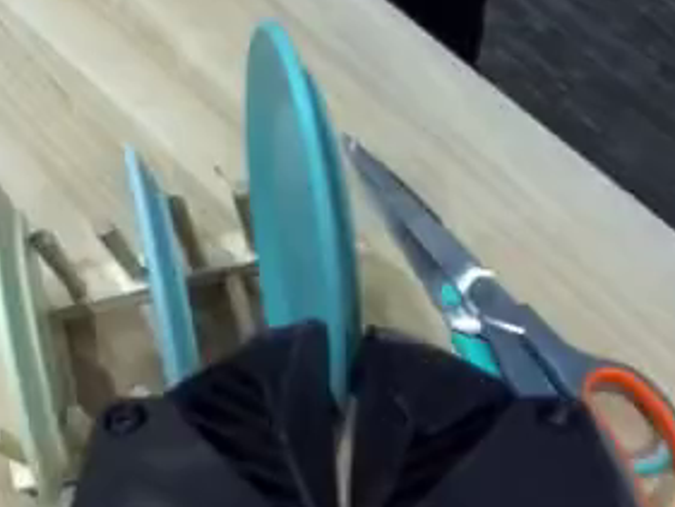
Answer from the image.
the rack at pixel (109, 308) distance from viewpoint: 15 in
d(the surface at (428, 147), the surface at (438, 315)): 3 in
